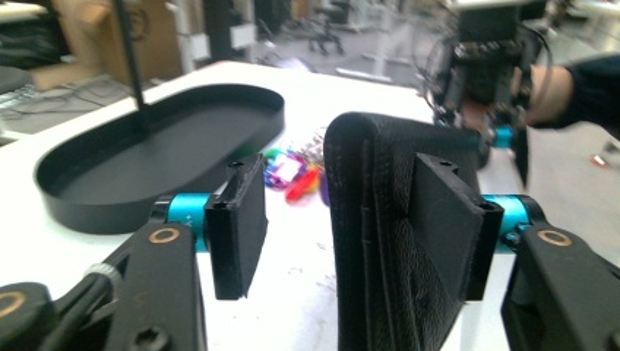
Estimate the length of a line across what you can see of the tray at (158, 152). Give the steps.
Real span ≈ 27.8 cm
Edge pixels: (48, 208), (282, 105)
Span in pixels = √((282 − 48)² + (208 − 105)²) = 256 px
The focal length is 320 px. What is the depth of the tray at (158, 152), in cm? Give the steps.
Depth = focal length × real span ÷ span in pixels = 320 × 27.8 ÷ 256 = 34.8 cm
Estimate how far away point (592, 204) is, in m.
1.457
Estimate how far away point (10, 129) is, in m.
1.689
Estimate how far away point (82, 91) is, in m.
2.185
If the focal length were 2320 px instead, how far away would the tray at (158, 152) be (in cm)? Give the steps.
Depth = focal length × real span ÷ span in pixels = 2320 × 27.8 ÷ 256 = 251.9 cm
